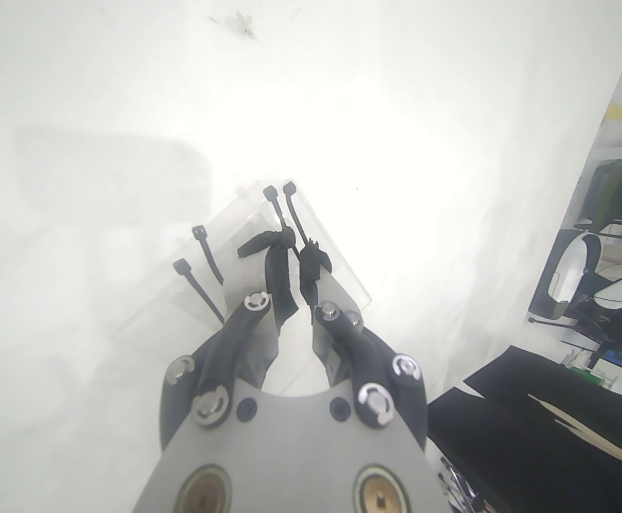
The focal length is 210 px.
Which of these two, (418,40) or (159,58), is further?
(418,40)

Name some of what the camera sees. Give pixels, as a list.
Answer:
- clear holder [341, 273]
- zip tie [290, 189]

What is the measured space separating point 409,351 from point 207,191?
11.02 inches

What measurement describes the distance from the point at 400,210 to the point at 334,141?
8.6 centimetres

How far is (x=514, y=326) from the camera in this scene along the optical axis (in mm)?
396

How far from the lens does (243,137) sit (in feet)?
0.389

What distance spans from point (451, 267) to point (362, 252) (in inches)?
5.49

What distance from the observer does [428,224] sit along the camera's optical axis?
0.208 metres

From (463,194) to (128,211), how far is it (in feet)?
0.904

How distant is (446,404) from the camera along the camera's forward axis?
55.3cm

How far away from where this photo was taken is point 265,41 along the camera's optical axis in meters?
0.110

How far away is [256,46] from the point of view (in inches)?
4.30

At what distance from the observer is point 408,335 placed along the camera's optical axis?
25.3 centimetres

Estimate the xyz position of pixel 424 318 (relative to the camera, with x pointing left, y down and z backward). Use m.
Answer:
(-0.149, 0.076, -0.257)

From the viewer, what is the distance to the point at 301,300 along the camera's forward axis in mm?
170

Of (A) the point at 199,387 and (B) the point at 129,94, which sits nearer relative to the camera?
(A) the point at 199,387

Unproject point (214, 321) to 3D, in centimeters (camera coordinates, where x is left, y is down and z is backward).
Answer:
(5.6, 4.4, -14.3)

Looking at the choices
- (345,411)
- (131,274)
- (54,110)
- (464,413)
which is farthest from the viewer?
(464,413)
